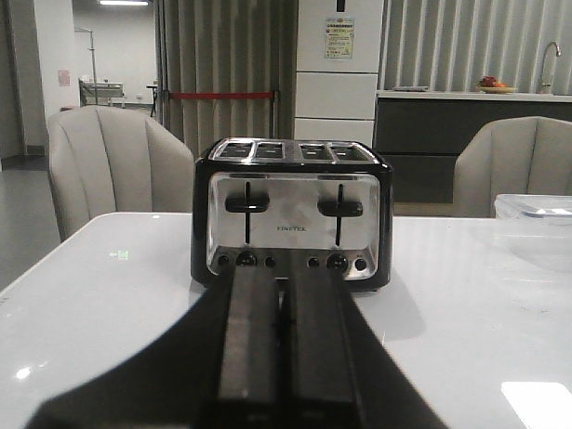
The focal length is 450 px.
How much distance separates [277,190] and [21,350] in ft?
1.04

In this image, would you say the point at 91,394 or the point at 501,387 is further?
the point at 501,387

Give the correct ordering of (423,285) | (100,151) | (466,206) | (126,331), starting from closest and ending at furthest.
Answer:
(126,331)
(423,285)
(100,151)
(466,206)

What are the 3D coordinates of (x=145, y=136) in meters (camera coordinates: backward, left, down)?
(-1.596, 0.494, -0.274)

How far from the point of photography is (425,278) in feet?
2.16

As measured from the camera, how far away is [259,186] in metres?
0.55

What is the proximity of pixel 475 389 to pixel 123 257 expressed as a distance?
1.670 feet

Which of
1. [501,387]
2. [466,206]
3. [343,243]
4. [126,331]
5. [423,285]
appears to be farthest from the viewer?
[466,206]

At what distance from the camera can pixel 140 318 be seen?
530mm

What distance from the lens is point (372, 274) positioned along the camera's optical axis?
1.899 feet

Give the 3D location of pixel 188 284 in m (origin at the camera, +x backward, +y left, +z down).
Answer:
(-0.615, 0.131, 0.094)

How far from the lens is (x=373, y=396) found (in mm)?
74

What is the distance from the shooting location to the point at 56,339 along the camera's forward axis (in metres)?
0.48

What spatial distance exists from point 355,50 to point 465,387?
9.708 ft

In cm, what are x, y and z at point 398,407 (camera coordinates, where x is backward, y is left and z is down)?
(-7.2, -1.7, 3.0)

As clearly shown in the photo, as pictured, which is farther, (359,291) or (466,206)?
(466,206)

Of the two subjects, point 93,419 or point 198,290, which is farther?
point 198,290

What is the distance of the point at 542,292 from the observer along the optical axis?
0.63 metres

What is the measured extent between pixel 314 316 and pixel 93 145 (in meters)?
1.55

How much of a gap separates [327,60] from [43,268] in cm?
277.6

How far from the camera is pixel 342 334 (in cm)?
9.0

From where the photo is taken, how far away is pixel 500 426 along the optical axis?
0.38m

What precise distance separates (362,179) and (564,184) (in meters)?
1.31
